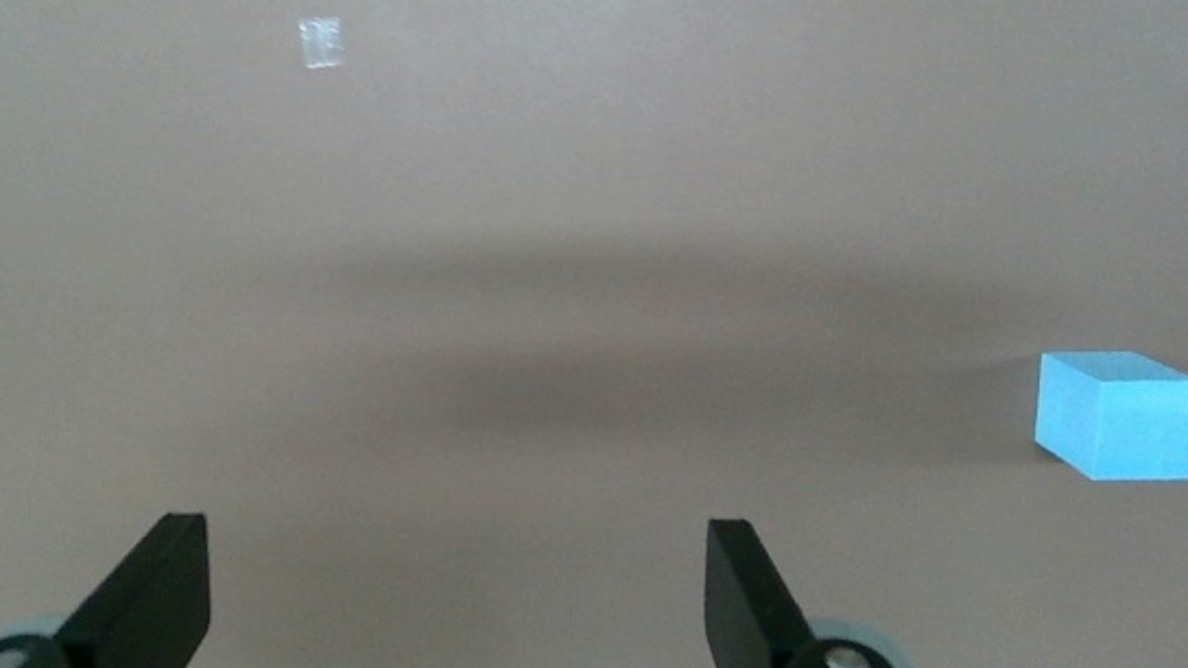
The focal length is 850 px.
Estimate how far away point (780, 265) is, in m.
0.54
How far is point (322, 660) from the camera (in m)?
0.59
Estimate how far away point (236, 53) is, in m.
0.52
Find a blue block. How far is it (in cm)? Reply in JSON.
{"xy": [1114, 411], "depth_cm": 50.0}
